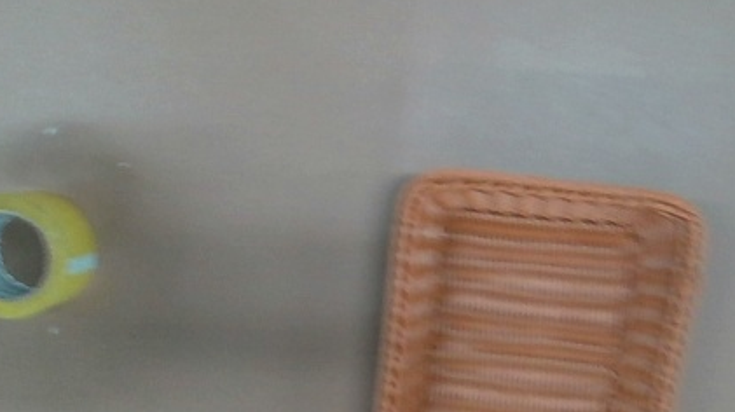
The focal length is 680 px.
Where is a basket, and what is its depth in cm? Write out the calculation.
Location: (535, 362)
Endpoints: (379, 356), (674, 392)
Span in pixels = √((674 − 379)² + (392 − 356)²) = 297 px
Physical span ≈ 24.2 cm
Depth = focal length × physical span / span in pixels = 680 × 24.2 / 297 = 55.4 cm
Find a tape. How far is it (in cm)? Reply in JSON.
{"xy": [20, 255], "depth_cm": 60.6}
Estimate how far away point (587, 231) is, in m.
0.59
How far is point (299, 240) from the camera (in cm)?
59.7
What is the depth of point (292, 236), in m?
0.60
